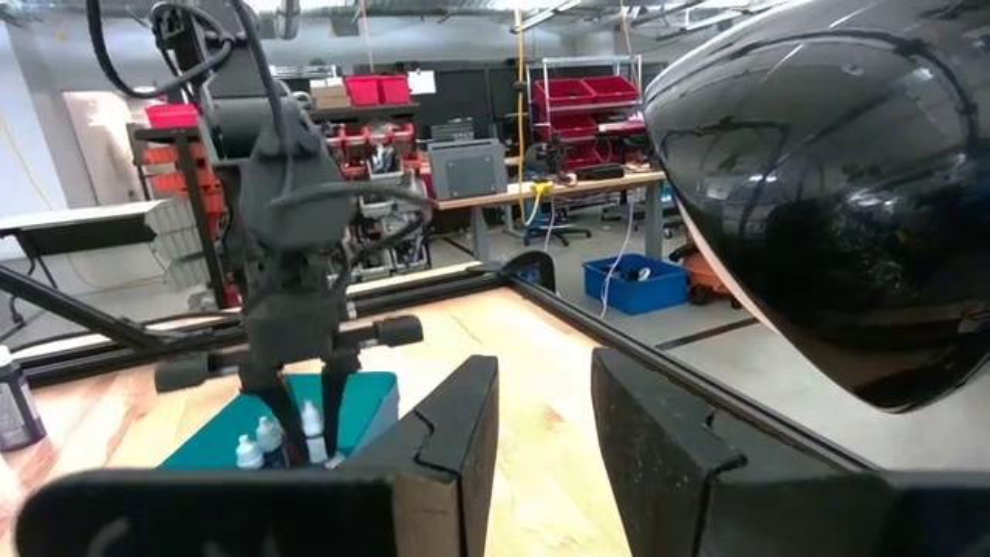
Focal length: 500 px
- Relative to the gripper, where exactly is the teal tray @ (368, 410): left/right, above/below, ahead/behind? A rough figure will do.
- 0.12 m to the left / 0.21 m down / 0.28 m forward
